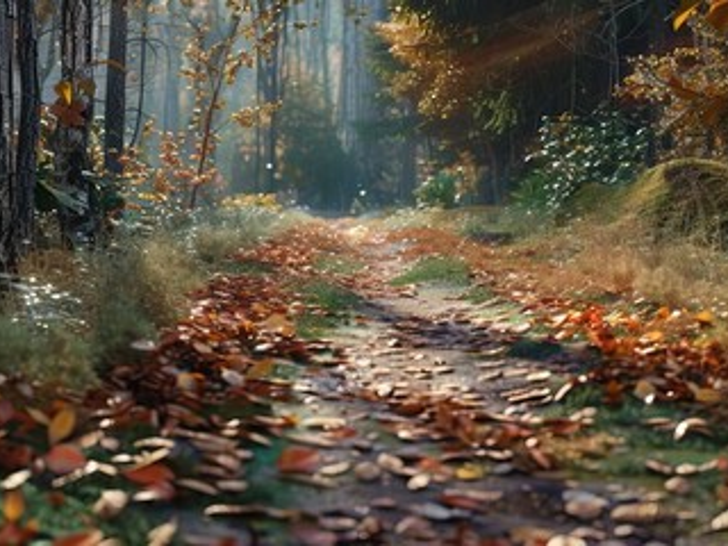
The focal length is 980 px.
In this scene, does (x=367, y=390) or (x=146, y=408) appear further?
(x=367, y=390)

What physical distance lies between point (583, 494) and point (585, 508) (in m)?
0.11

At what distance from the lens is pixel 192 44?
17.3 meters

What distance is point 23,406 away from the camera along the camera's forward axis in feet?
11.5

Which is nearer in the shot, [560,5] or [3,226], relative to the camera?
[3,226]

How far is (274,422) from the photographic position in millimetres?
3847

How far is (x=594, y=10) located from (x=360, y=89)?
134 ft

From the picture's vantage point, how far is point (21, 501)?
271cm

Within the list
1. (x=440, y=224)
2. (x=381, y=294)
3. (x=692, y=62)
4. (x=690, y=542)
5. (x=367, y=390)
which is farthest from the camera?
(x=440, y=224)

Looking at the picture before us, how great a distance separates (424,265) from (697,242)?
3.40 m

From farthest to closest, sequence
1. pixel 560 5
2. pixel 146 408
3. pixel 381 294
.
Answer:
pixel 560 5, pixel 381 294, pixel 146 408

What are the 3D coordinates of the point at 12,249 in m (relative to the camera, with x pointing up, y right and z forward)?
(0.13, -1.97, 5.53)

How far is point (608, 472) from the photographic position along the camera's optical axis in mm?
3497

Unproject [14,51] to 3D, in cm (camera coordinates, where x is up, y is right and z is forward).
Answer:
(121, -190, 538)

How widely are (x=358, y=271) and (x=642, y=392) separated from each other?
7.50 meters

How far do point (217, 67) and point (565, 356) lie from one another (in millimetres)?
12768

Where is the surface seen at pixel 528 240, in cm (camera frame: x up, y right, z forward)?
(44, 221, 1304)

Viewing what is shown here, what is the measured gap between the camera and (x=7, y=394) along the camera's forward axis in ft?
11.7

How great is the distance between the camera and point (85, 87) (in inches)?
305

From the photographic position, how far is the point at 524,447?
3.66 m

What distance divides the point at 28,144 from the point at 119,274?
55.2 inches

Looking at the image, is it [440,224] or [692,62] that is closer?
[692,62]

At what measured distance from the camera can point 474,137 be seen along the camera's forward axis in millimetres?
24102
